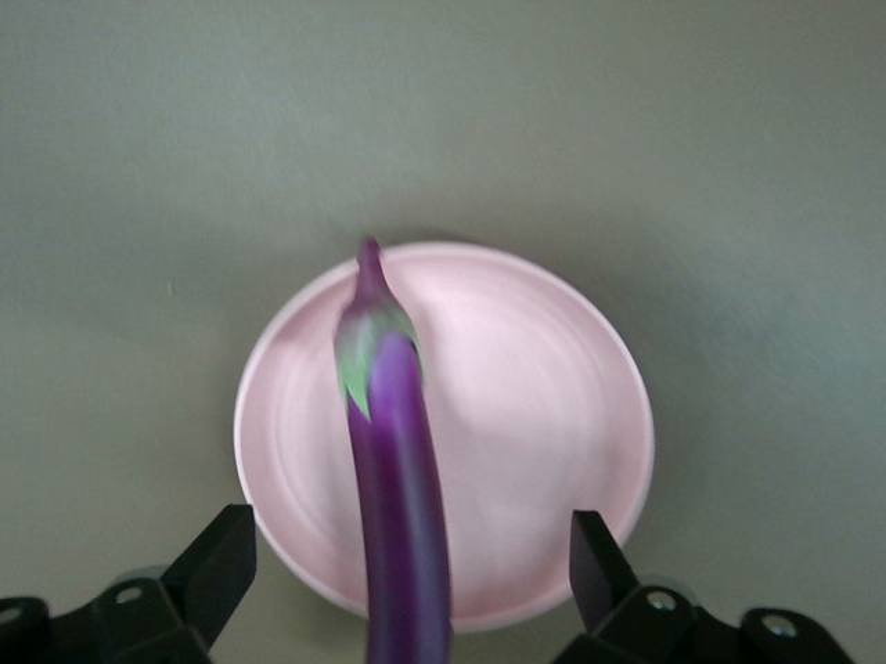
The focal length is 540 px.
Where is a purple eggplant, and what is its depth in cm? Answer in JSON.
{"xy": [377, 349], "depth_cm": 21.9}
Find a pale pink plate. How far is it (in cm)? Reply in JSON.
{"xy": [540, 414], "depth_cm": 26.7}
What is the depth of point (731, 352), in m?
0.27
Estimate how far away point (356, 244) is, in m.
0.26
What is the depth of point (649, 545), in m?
0.29
